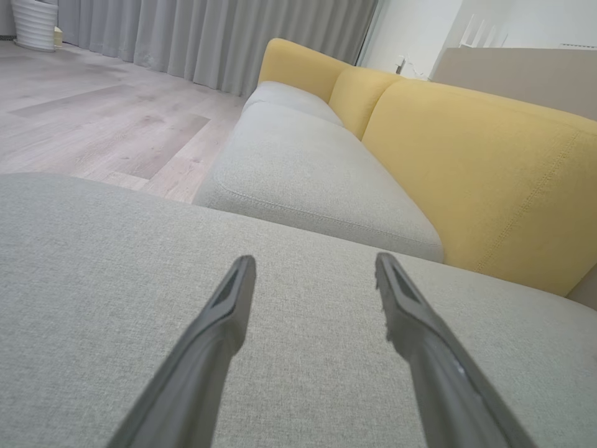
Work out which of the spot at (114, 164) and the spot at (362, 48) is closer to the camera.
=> the spot at (114, 164)
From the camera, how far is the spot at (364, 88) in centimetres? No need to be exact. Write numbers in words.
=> one hundred seventy-seven centimetres
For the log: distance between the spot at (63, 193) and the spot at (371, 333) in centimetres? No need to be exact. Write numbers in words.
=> thirty-eight centimetres
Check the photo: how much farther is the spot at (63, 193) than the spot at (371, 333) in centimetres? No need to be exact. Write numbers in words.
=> eight centimetres
